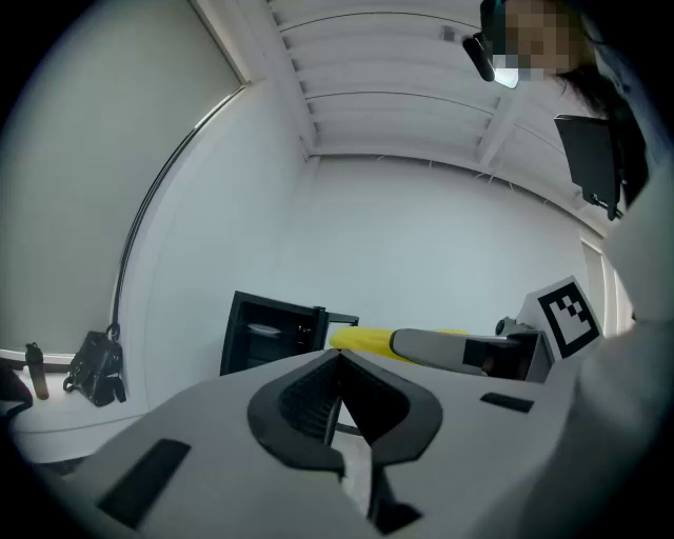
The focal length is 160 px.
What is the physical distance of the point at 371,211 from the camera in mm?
1460

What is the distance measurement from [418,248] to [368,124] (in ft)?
4.807

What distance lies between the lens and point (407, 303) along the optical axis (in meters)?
1.216

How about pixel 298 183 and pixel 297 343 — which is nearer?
pixel 297 343

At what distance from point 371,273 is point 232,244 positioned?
1.077 metres

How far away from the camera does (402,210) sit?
55.80 inches

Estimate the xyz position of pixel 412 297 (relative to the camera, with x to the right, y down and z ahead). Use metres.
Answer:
(0.605, 0.226, 1.222)

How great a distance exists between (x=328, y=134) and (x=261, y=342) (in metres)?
2.220

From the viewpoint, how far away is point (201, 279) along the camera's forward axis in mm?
758

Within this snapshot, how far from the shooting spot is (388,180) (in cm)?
152.9

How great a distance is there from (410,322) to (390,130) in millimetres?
1976

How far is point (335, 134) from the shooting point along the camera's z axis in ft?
5.104

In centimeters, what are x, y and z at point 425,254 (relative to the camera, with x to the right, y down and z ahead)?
(76.9, -13.8, 128.8)

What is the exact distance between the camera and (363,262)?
134.5cm

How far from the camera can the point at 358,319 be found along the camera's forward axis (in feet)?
3.041

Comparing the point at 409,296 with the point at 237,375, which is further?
the point at 409,296

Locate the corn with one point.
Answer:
(360, 339)

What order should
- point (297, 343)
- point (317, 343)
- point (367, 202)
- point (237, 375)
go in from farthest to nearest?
point (367, 202), point (297, 343), point (317, 343), point (237, 375)
